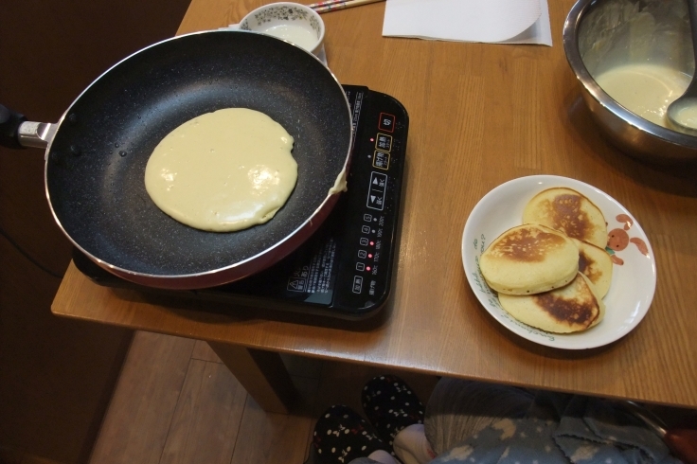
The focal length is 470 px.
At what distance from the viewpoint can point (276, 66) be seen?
2.24 feet

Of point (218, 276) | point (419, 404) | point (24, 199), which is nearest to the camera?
point (218, 276)

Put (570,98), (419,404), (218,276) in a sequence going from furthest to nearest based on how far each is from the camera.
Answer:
(419,404)
(570,98)
(218,276)

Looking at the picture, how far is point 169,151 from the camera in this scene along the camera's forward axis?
641mm

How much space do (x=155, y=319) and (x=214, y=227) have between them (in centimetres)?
14

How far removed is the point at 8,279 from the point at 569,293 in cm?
104

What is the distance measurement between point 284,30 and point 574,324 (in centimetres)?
63

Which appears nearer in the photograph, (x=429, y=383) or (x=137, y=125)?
(x=137, y=125)

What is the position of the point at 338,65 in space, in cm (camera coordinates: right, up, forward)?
(-2, 28, 79)

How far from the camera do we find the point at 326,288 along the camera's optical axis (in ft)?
1.75

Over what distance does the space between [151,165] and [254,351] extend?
362 millimetres

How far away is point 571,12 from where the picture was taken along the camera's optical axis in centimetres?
64

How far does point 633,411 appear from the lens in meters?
0.68

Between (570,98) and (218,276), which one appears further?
(570,98)

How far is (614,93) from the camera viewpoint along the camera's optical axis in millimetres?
694

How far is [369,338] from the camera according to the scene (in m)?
0.55

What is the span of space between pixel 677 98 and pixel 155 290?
29.3 inches

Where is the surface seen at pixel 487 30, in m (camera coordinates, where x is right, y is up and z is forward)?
(0.24, 0.34, 0.80)

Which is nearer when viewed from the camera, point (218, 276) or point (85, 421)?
point (218, 276)

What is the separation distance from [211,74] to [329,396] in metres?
0.88

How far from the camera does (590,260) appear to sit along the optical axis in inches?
21.9

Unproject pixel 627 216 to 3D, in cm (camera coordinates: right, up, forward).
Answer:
(34, 2, 58)

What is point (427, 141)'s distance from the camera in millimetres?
703
